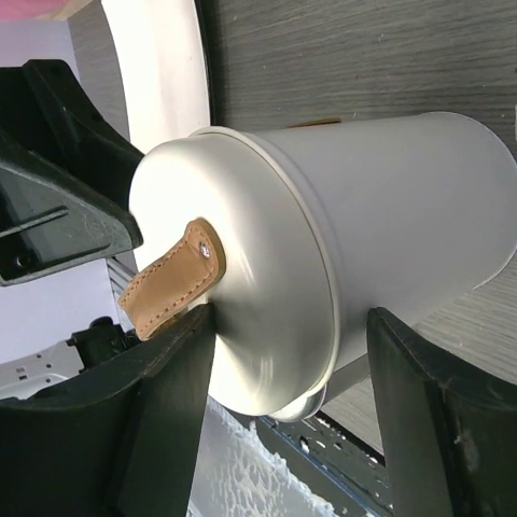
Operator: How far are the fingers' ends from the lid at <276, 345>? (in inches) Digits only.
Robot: 0.9
